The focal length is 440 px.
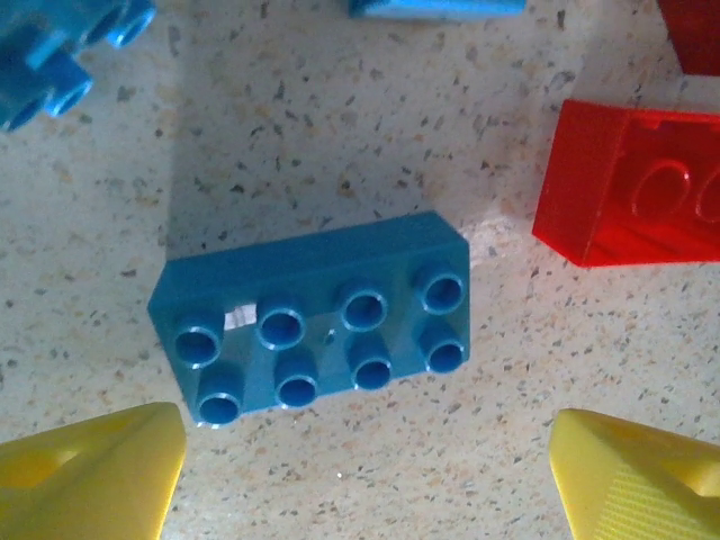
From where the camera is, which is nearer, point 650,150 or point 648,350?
point 650,150

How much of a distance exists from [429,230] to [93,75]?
2.79 inches

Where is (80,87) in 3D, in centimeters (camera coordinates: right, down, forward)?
(-4.6, -3.0, 7.1)

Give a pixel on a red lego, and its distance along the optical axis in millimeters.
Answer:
(630, 186), 86 millimeters

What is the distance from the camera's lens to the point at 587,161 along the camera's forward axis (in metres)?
0.086

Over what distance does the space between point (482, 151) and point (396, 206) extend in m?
0.023

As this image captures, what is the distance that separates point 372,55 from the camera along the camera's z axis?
87 mm

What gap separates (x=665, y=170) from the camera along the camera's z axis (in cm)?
8.6

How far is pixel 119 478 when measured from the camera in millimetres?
71

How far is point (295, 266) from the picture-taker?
0.088m

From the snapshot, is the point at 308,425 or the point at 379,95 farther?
the point at 308,425

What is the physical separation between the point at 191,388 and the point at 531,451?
12.0 centimetres

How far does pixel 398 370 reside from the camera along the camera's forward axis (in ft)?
0.319

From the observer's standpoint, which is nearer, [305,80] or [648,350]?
[305,80]

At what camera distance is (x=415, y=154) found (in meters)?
0.097

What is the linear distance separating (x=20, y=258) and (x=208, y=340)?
1.74 inches

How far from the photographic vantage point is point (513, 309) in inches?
4.81

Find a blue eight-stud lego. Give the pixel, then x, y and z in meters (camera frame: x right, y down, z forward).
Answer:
(314, 327), at (-0.009, 0.012, 0.089)

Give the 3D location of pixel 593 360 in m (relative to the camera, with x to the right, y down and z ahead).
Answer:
(0.074, 0.029, 0.138)
